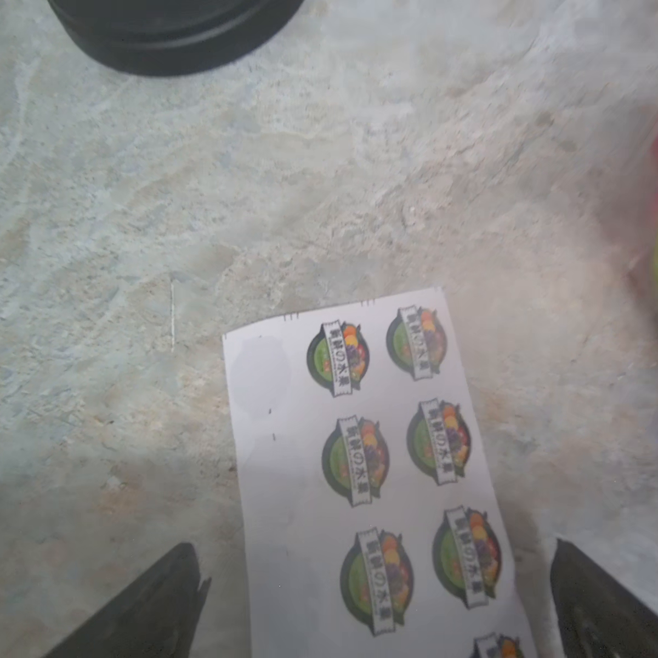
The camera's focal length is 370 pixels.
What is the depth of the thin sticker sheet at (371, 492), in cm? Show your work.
Real size ≈ 7.1 cm
Edge pixels: (243, 516), (488, 471)
Apparent size = √((488 − 243)² + (516 − 471)²) = 249 px
Distance from the camera = focal length × real size / apparent size = 370 × 7.1 / 249 = 10.6 cm
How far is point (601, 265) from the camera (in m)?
0.12
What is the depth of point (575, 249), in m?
0.12
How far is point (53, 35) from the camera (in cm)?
15.7
